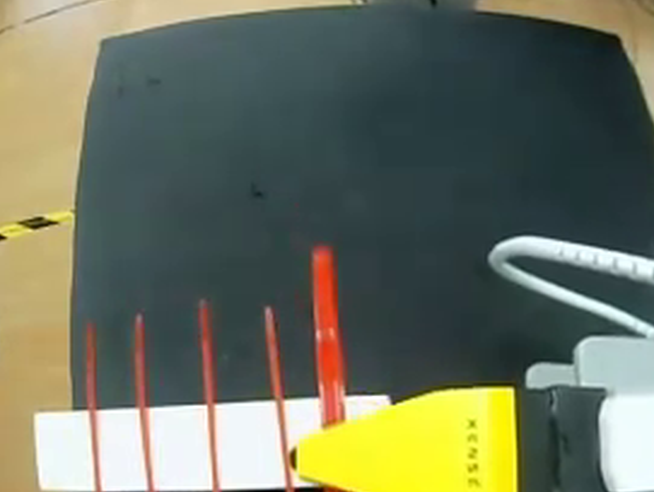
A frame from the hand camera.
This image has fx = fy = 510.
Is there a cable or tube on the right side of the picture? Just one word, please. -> Yes
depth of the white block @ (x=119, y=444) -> 13.2 inches
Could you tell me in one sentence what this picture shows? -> A yellow, pointed gripper finger reaches over a white rectangular object with several red strips across it, on a dark surface.
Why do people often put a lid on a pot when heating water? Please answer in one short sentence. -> A lid traps heat, so the water boils faster.
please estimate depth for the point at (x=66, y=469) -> 12.9 inches
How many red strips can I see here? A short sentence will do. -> There are five red strips.
